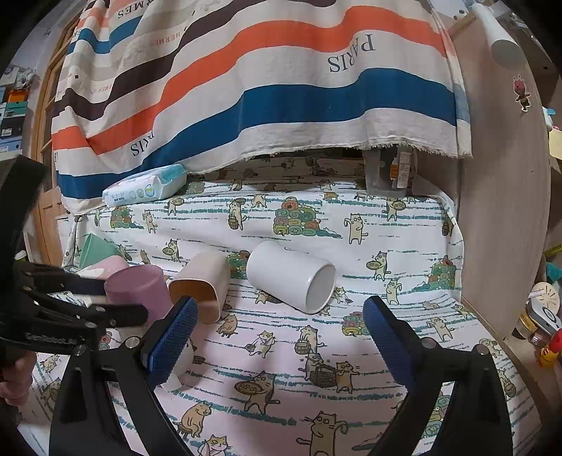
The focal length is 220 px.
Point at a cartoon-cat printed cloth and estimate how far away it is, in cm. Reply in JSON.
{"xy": [278, 380], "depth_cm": 17.6}
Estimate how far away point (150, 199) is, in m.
0.39
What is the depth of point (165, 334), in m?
0.07
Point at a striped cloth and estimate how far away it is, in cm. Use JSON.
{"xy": [203, 84], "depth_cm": 32.4}
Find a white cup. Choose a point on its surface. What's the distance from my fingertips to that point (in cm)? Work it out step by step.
Where the fingertips would meet: pixel (282, 296), depth ≈ 12.9 cm
White cup: pixel (301, 279), depth ≈ 26.5 cm
Forward = object depth - fingertip depth = 26.5 - 12.9 = 13.6 cm
Right of the fingertips ≈ 2.4 cm
Down from the fingertips ≈ 1.6 cm
Straight-line distance = √(forward² + right² + down²) = √(13.6² + 2.4² + 1.6²) = 13.9 cm
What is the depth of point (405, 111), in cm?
21.7
